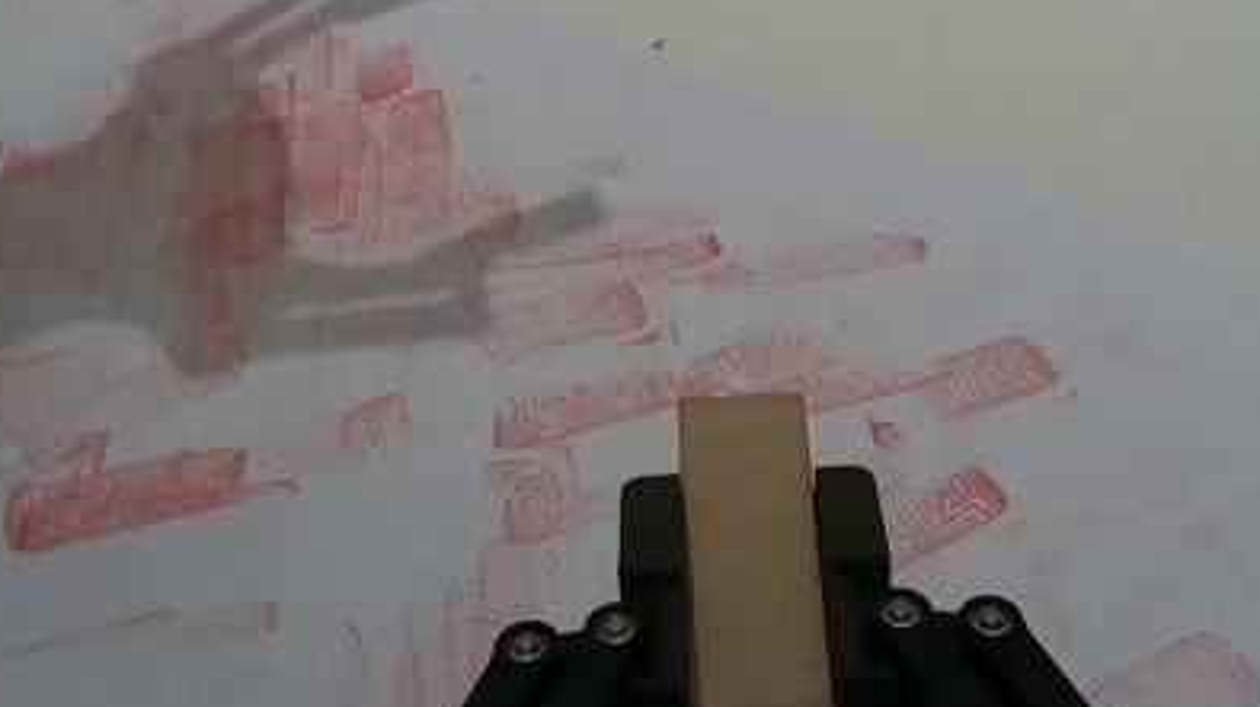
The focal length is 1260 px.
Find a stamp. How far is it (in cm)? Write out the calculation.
Pixel: (746, 580)
Edge pixels: (687, 586), (825, 579)
Apparent size = √((825 - 687)² + (586 - 579)²) = 138 px
Real size ≈ 1.7 cm
Distance from the camera = focal length × real size / apparent size = 1260 × 1.7 / 138 = 15.5 cm
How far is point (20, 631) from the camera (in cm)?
20.2
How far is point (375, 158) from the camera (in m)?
0.266
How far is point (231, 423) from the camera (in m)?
0.225
